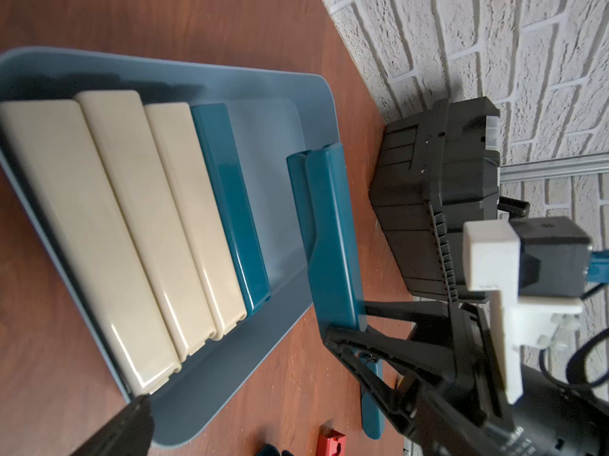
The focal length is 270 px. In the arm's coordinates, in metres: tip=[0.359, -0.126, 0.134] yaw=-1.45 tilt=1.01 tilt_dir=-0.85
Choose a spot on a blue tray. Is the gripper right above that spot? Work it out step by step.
Blue tray: pixel (279, 104)
Going straight down, the gripper lands at: (159, 348)
Offset right in the image ≈ 0.135 m
Offset up in the image ≈ 0.194 m
Image right, in the arm's axes = (cos(yaw), sin(yaw)) = (cos(-1.45), sin(-1.45)) = (0.121, -0.993)
Image up, in the arm's axes = (-sin(yaw), cos(yaw)) = (0.993, 0.121)
Move = offset right · image right + offset up · image up = 0.135 · (0.121, -0.993) + 0.194 · (0.993, 0.121) = (0.209, -0.111) m
New position = tip + move = (0.359, -0.126) + (0.209, -0.111) = (0.568, -0.237) m
Distance to move = √(0.209² + (-0.111)²) = 0.237 m
Lined up (within 0.02 m)? 0.237 ≥ 0.02, so no
